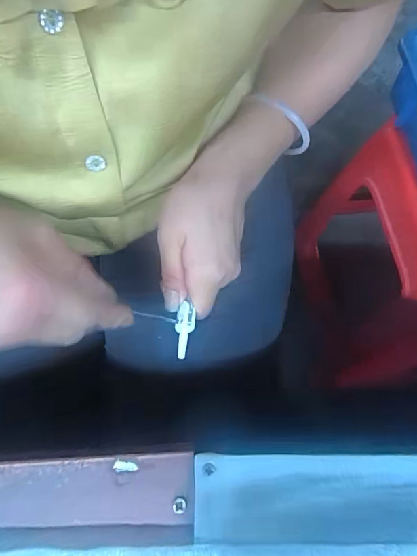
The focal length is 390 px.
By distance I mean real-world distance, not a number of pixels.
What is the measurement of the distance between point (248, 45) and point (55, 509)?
0.259 metres

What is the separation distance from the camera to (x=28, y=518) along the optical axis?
0.606 ft

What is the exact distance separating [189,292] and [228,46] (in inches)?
6.40

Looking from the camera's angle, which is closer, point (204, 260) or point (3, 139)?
point (3, 139)

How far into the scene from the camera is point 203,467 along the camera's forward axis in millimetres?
188

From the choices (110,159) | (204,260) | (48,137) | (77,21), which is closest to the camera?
(77,21)

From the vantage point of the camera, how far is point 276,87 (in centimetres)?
30.6

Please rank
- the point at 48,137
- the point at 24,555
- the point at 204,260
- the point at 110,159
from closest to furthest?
the point at 24,555
the point at 48,137
the point at 110,159
the point at 204,260

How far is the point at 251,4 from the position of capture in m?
0.195

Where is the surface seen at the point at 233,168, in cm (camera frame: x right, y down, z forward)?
(1.8, -8.1, 28.1)

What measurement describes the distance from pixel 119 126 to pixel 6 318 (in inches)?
5.15

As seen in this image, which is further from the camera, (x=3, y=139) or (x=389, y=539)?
(x=3, y=139)

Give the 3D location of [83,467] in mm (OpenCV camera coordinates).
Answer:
(-62, 94, 194)

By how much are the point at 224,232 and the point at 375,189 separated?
301 millimetres

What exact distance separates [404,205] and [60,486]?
1.424 ft

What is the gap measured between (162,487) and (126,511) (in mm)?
20

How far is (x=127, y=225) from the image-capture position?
12.45 inches

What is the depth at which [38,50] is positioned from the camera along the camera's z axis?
0.653 feet

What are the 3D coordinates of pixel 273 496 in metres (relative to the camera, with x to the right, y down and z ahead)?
(0.030, 0.102, 0.184)

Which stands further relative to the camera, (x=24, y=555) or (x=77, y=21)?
(x=77, y=21)

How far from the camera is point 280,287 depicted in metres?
0.353

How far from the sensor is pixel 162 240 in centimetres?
28.4

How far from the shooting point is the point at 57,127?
22.4cm
